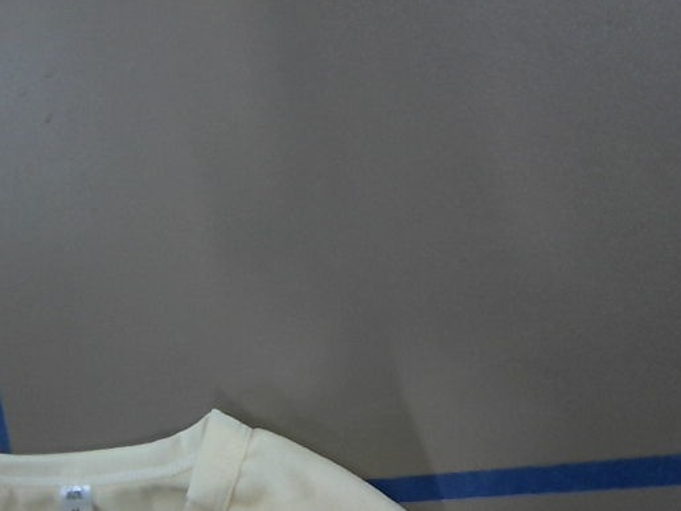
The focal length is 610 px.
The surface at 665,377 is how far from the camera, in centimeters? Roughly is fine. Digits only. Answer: 20
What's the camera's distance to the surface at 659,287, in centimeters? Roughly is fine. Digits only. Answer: 20
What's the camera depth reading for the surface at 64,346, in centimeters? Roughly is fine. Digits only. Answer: 30
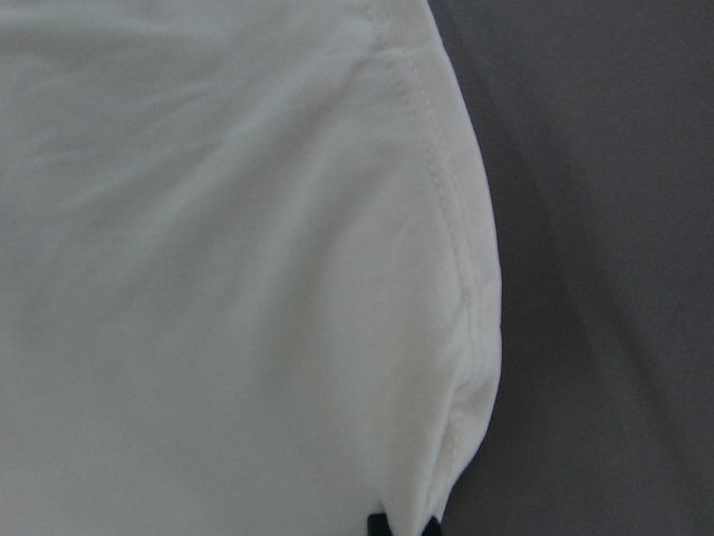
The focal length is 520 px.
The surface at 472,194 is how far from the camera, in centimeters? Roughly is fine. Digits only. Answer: 16
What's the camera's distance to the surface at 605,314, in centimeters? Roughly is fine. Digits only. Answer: 16
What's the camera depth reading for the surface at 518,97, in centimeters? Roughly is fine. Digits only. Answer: 16
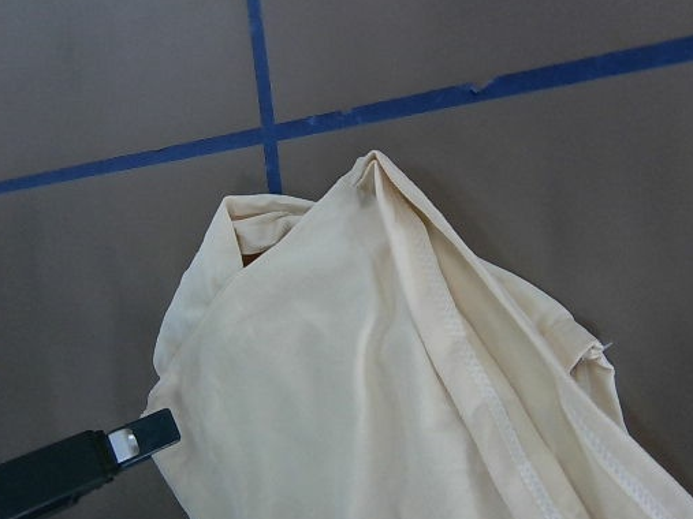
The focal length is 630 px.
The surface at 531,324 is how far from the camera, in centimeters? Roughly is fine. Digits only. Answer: 27
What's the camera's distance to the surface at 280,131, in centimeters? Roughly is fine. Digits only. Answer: 36
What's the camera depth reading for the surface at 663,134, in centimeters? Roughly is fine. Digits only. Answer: 25
